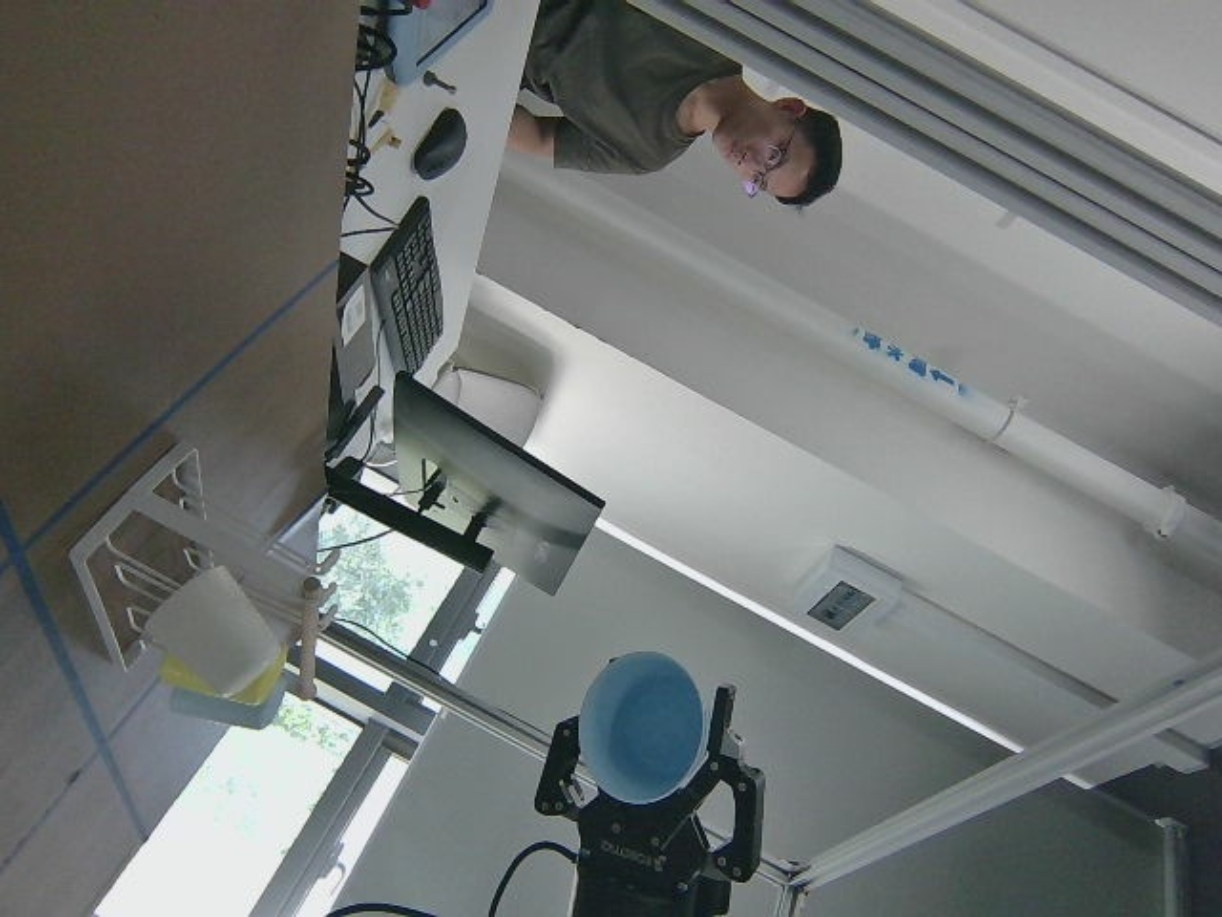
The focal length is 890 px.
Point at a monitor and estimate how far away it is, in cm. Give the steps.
Pixel: (478, 482)
Endpoints: (394, 430), (578, 549)
Apparent size = sqrt((578 - 394)**2 + (549 - 430)**2) = 219 px
Real size ~ 31.6 cm
Depth = focal length * real size / apparent size = 890 * 31.6 / 219 = 128.4 cm
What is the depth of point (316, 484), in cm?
115.5
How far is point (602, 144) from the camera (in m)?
1.92
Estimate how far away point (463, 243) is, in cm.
160.4
